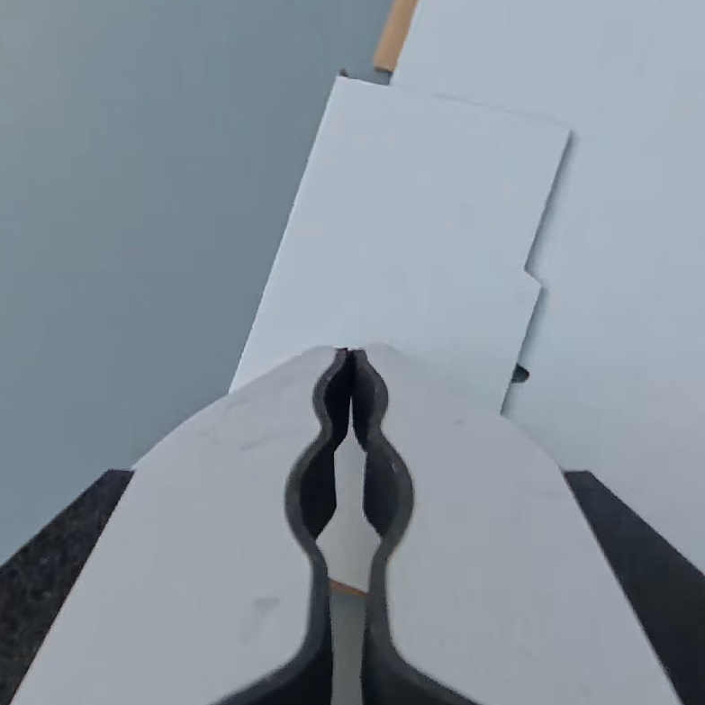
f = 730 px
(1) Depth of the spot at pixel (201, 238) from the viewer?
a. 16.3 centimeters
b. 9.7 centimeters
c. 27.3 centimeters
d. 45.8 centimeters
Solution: a. 16.3 centimeters
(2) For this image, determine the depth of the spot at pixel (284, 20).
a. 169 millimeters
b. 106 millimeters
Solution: a. 169 millimeters
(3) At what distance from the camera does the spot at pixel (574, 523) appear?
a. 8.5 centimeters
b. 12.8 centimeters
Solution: a. 8.5 centimeters
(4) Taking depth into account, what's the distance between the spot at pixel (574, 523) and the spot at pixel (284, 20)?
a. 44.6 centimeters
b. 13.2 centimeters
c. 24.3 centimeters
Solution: b. 13.2 centimeters
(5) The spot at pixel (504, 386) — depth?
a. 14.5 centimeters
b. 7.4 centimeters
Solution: a. 14.5 centimeters
